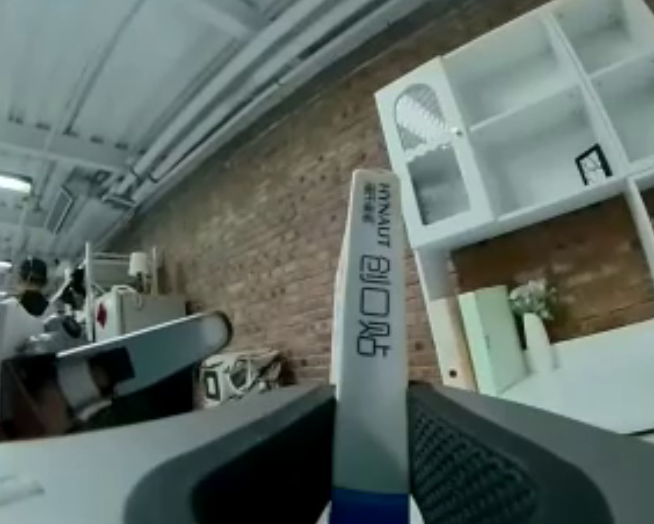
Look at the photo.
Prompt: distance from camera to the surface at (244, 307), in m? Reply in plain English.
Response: Looking through the camera, the surface at (244, 307) is about 2.30 metres away.

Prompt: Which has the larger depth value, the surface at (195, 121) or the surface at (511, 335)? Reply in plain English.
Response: Measured from the camera, the farther of the surface at (195, 121) and the surface at (511, 335) is the surface at (195, 121).

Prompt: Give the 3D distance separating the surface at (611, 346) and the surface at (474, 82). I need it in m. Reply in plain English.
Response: A straight line from the surface at (611, 346) to the surface at (474, 82) would be 1.12 metres long.

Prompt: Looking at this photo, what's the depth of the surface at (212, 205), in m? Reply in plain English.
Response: The distance from the camera to the surface at (212, 205) is 2.64 metres.

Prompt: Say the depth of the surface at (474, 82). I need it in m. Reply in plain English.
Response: From where the picture was taken, the surface at (474, 82) is about 1.22 metres away.

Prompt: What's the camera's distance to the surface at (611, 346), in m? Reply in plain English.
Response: The range from the camera to the surface at (611, 346) is 0.91 metres.

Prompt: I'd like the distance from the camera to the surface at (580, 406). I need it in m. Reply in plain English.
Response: The surface at (580, 406) sits 0.64 metres from the camera.

